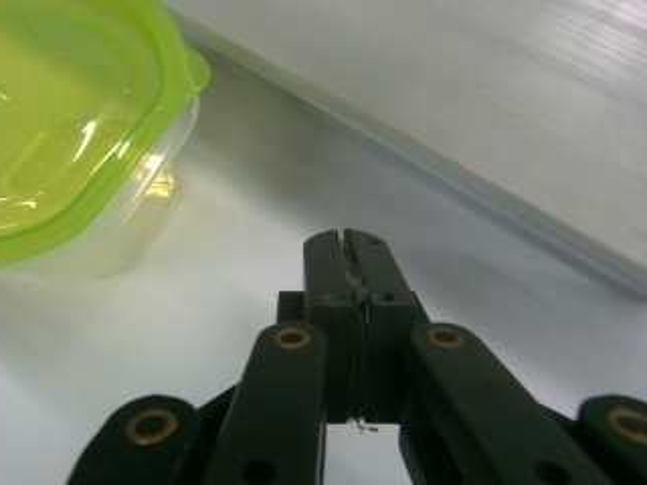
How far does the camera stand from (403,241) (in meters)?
0.171

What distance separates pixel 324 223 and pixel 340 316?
96 mm

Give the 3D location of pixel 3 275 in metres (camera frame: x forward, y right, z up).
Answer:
(0.163, -0.124, -0.013)

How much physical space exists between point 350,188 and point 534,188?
6.7cm

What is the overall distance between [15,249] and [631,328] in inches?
7.60

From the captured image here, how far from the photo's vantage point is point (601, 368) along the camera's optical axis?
0.154m

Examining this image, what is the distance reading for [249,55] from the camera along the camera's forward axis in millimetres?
185

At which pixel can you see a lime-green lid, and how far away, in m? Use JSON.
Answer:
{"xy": [13, 122], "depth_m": 0.125}

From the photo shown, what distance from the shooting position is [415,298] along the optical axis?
8.4 centimetres

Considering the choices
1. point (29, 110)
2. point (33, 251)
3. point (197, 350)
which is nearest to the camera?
point (33, 251)

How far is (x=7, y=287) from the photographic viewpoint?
0.162 meters

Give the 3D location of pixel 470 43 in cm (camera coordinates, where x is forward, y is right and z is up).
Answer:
(18.5, 6.1, 8.3)

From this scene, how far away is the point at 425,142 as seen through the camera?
0.548ft

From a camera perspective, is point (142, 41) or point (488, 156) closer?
point (142, 41)

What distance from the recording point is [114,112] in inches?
4.99

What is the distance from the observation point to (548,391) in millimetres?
152

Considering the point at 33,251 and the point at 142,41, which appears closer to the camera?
the point at 33,251

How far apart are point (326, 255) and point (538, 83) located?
0.424 feet
